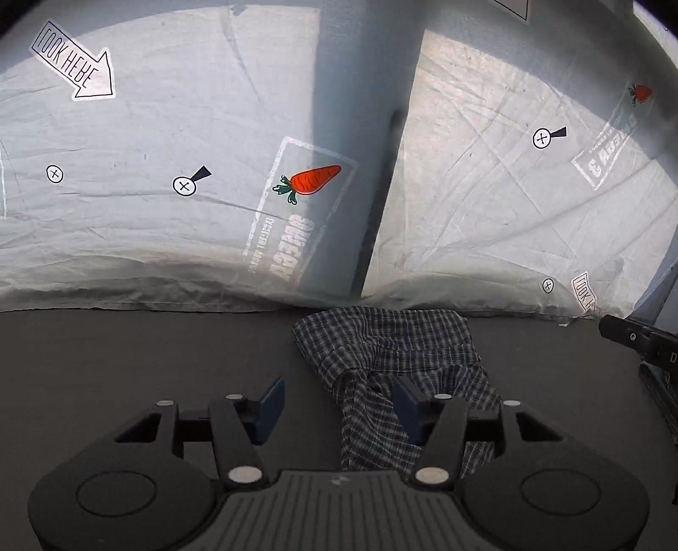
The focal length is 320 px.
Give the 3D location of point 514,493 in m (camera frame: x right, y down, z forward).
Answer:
(0.036, 0.037, 0.049)

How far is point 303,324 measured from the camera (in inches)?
13.58

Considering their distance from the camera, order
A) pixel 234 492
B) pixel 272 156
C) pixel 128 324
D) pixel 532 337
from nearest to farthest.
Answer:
pixel 234 492 → pixel 272 156 → pixel 128 324 → pixel 532 337

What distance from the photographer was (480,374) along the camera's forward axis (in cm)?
33.7

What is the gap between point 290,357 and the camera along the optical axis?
34.4cm

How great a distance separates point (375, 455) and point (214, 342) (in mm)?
211

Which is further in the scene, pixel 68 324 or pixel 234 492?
pixel 68 324

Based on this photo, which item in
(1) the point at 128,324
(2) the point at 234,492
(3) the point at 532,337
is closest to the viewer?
(2) the point at 234,492

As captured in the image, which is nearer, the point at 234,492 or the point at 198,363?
the point at 234,492

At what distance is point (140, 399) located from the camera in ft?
0.870

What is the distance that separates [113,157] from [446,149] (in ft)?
1.136

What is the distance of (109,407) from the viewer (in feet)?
0.813

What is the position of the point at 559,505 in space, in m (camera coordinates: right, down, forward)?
(0.044, 0.039, 0.042)

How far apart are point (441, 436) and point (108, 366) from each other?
1.143 feet

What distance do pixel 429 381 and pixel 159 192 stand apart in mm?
351

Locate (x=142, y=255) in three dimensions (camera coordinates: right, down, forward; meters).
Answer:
(-0.242, -0.065, 0.339)

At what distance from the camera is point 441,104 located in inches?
9.58

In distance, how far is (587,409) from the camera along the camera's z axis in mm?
339

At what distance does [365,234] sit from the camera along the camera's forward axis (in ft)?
1.134

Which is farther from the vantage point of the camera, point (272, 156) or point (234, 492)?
point (272, 156)

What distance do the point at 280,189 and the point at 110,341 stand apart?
0.264m

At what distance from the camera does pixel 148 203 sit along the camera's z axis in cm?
29.4

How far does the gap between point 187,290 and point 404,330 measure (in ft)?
0.871
